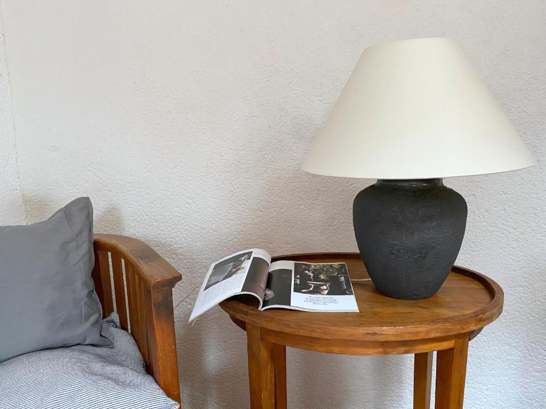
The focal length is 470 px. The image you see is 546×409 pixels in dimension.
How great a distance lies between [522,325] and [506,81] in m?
0.68

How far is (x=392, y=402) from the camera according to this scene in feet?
4.70

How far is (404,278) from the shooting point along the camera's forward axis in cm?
88

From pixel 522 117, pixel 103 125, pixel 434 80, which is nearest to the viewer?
pixel 434 80

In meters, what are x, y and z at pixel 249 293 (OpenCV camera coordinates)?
(-0.04, 0.16, 0.86)

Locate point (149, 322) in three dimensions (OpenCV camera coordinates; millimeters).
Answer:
(-249, 238, 940)

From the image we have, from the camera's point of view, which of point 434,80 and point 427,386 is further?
point 427,386

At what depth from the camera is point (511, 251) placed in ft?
4.25

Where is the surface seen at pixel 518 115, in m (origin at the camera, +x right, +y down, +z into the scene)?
(0.65, -0.23, 1.23)

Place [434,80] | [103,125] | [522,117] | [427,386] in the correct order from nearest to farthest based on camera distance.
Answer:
[434,80], [427,386], [522,117], [103,125]

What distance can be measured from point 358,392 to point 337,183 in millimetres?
650

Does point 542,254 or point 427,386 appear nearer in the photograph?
point 427,386

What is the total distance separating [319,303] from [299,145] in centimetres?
60

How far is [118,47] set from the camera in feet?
4.62

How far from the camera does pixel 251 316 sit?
857mm

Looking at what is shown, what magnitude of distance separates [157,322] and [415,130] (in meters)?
0.60

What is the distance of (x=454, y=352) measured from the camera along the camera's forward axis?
83cm

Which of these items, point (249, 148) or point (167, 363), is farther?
point (249, 148)

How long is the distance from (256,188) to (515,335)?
33.5 inches

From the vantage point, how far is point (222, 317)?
4.86ft

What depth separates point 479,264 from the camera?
1.32 meters

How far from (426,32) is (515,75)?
255mm

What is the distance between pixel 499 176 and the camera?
127cm
